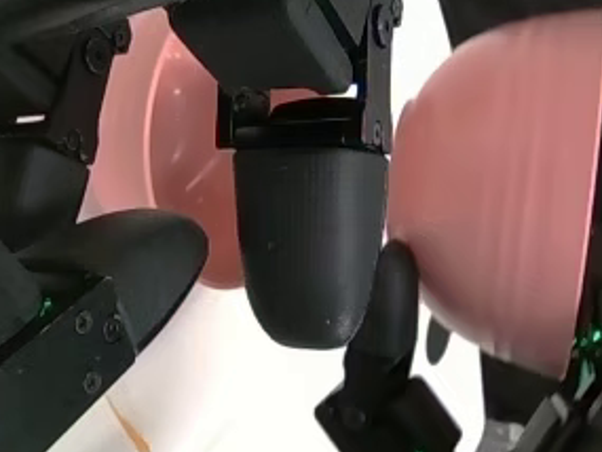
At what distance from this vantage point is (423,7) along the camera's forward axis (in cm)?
57.8

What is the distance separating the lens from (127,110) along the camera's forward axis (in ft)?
0.96

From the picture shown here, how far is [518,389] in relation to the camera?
1.01m

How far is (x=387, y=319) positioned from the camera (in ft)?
0.90

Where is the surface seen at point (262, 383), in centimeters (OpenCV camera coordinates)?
(-2.0, 8.3, 44.9)

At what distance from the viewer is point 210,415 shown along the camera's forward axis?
1.345ft

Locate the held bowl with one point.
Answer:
(512,195)

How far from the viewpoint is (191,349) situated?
1.271ft

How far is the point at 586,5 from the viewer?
0.85 m

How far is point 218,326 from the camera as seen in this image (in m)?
0.40
